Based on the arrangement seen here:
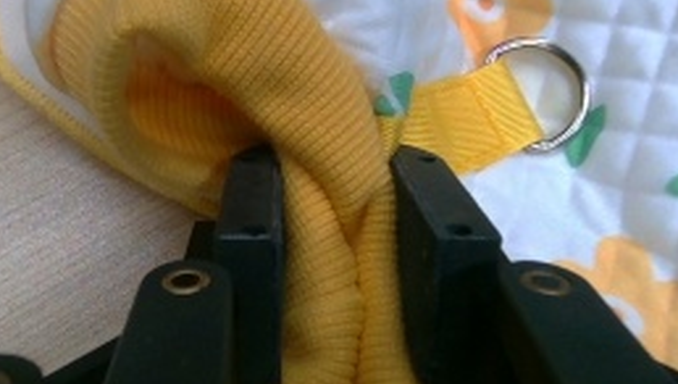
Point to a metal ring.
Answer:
[542, 90]

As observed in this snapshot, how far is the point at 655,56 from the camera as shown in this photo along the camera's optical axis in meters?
0.120

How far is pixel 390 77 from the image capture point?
0.094 m

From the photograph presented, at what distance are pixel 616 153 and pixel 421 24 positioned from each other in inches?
2.07

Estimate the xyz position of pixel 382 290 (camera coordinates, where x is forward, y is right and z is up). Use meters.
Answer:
(0.089, 0.006, -0.015)

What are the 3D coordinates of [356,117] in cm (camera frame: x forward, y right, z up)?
(8.8, 0.2, 1.1)

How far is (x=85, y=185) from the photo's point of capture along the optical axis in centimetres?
11.2

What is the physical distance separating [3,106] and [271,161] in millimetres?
67

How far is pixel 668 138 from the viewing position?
0.388ft

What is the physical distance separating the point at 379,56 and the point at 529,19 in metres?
0.051

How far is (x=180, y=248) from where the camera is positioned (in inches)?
4.41

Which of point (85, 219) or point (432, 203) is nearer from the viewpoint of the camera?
point (432, 203)

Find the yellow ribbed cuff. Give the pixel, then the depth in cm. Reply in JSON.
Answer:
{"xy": [245, 43], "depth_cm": 7.8}

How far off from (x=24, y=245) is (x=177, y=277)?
5.4cm

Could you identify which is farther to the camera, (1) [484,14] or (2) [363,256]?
(1) [484,14]

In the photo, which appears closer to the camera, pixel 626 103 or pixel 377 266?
pixel 377 266

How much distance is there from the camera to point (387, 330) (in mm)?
87

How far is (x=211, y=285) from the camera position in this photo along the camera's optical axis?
2.69 inches

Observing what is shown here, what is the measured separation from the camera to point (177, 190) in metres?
0.094
